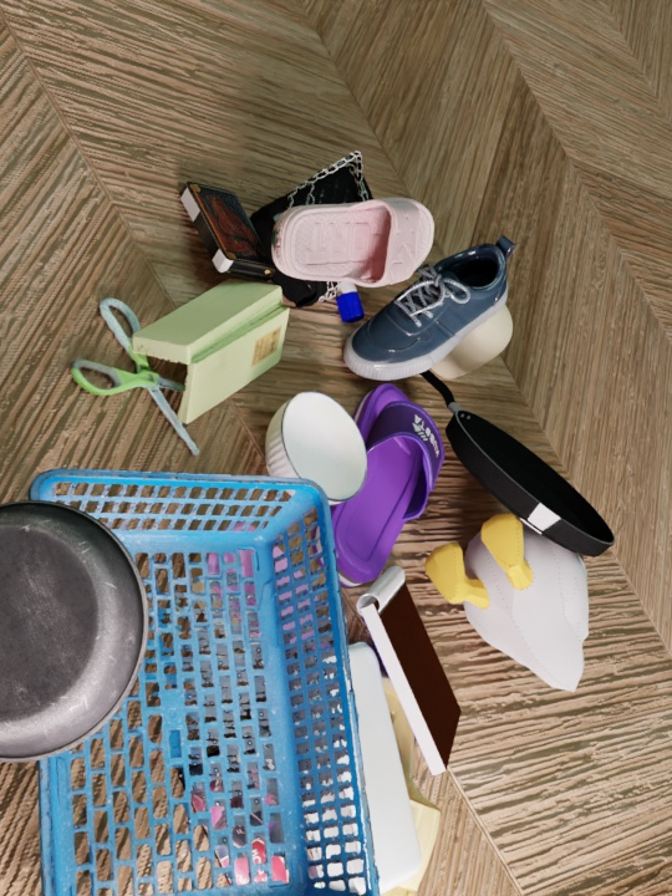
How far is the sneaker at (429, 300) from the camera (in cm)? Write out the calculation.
Opposite edges: (358, 376), (511, 241)
Physical span across the line of sight ~ 23.3 cm
Apparent span = sqrt((511 - 358)**2 + (376 - 241)**2) = 204 px
Focal length ~ 1140 px
Depth = focal length * physical span / apparent span = 1140 * 23.3 / 204 = 130.2 cm
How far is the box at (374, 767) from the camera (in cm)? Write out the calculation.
Opposite edges: (347, 646), (400, 886)
Physical span across the line of sight ~ 21.2 cm
Apparent span = sqrt((400 - 347)**2 + (886 - 646)**2) = 246 px
Depth = focal length * physical span / apparent span = 1140 * 21.2 / 246 = 98.2 cm
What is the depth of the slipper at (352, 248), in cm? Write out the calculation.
Opposite edges: (271, 252), (434, 236)
Physical span across the line of sight ~ 17.6 cm
Apparent span = sqrt((434 - 271)**2 + (252 - 236)**2) = 164 px
Depth = focal length * physical span / apparent span = 1140 * 17.6 / 164 = 122.3 cm
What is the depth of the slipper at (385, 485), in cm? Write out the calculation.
Opposite edges: (397, 385), (348, 587)
Physical span across the line of sight ~ 22.3 cm
Apparent span = sqrt((397 - 348)**2 + (587 - 385)**2) = 208 px
Depth = focal length * physical span / apparent span = 1140 * 22.3 / 208 = 122.2 cm
